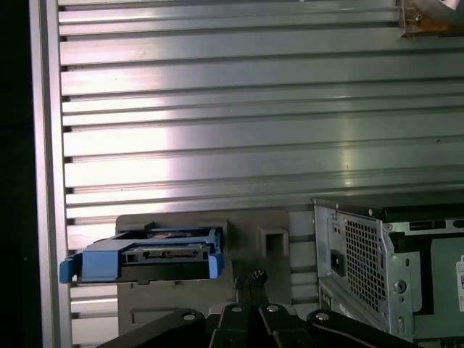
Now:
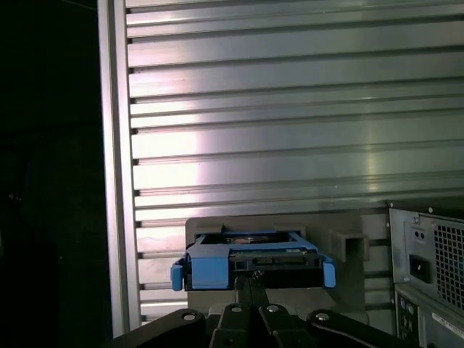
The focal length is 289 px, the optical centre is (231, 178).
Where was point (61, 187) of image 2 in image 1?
[26, 187]
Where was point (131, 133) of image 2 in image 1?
[63, 131]
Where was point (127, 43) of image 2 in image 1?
[59, 40]
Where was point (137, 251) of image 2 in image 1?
[68, 248]
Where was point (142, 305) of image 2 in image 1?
[72, 302]
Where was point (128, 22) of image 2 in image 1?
[61, 20]
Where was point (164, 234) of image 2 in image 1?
[95, 231]
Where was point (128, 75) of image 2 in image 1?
[61, 72]
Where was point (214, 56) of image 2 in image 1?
[148, 56]
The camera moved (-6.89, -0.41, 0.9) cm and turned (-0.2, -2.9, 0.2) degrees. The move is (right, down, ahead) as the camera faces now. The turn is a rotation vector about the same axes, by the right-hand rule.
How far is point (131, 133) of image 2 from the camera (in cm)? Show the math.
Match in image 1: (63, 131)
Lens distortion: small
Corrected for the turn = (63, 131) rotated by (0.2, 2.9, -0.2) degrees = (82, 132)
Shift in x = 82 - 131 = -49 px
Pixels from centre = 82 - 231 = -149 px
Depth = (focal length * move right - pixels from centre * move ahead) / shift = (289 * (-6.89) - (-149) * 0.9) / (-49) = (-1991.21 - (-134.1)) / (-49) = -1857.11 / (-49) = 37.9 cm
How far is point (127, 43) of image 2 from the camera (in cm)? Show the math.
Match in image 1: (59, 40)
Lens distortion: small
Corrected for the turn = (59, 40) rotated by (0.2, 2.9, -0.2) degrees = (78, 43)
Shift in x = 78 - 127 = -49 px
Pixels from centre = 78 - 231 = -153 px
Depth = (focal length * move right - pixels from centre * move ahead) / shift = (289 * (-6.89) - (-153) * 0.9) / (-49) = (-1991.21 - (-137.7)) / (-49) = -1853.51 / (-49) = 37.8 cm
